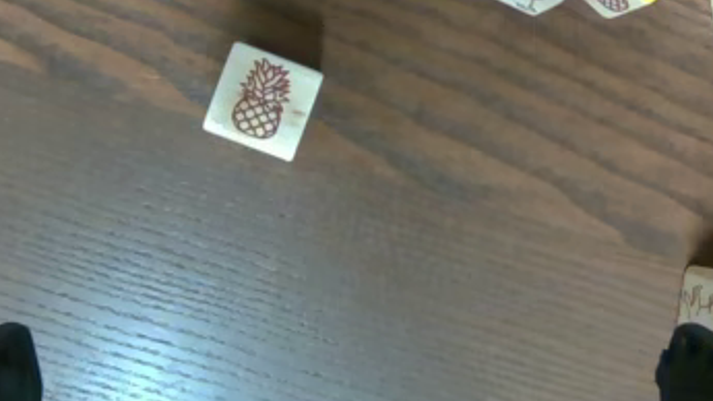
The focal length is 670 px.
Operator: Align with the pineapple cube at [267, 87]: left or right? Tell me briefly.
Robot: To center on the pineapple cube at [267, 87], the arm must translate left.
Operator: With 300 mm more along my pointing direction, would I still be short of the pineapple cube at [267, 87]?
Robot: No
